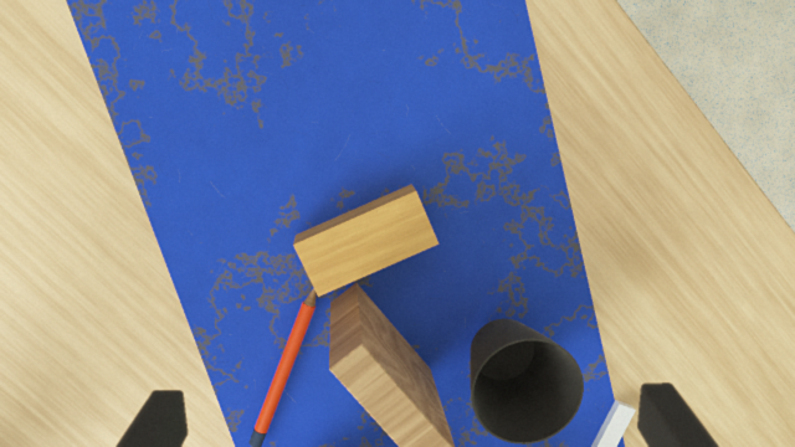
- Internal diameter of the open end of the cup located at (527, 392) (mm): 79
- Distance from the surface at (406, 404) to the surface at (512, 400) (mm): 145
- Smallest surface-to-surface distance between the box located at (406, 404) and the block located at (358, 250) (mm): 11
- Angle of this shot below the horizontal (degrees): 76
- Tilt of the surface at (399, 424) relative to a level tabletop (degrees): 0
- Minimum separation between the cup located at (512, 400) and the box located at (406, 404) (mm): 21
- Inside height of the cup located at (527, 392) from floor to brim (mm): 75
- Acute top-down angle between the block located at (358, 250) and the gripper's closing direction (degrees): 22
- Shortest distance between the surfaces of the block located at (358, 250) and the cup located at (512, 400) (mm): 81
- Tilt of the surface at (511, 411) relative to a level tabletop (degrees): 80
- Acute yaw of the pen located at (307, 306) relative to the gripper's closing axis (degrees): 67
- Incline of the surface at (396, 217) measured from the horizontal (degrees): 0
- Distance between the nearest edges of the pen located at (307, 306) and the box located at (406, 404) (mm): 11
